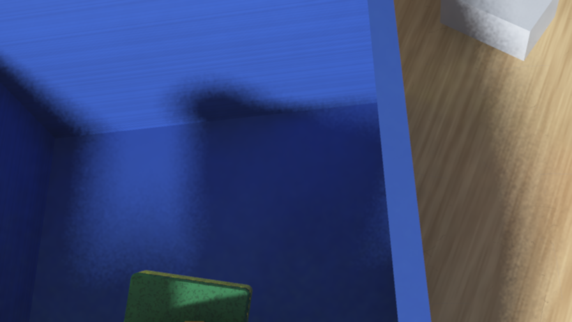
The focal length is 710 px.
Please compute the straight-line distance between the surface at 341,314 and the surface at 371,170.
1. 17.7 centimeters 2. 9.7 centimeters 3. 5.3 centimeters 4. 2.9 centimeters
2
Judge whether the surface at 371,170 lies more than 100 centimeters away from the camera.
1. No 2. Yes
1
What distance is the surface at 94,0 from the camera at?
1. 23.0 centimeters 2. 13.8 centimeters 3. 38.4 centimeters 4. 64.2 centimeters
3
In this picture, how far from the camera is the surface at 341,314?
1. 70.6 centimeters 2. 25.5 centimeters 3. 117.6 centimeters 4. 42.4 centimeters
4
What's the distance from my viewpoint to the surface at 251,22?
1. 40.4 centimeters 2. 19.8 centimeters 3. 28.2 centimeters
1
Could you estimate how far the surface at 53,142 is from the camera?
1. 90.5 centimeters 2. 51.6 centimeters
2
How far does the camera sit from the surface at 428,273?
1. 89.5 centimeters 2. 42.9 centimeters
2
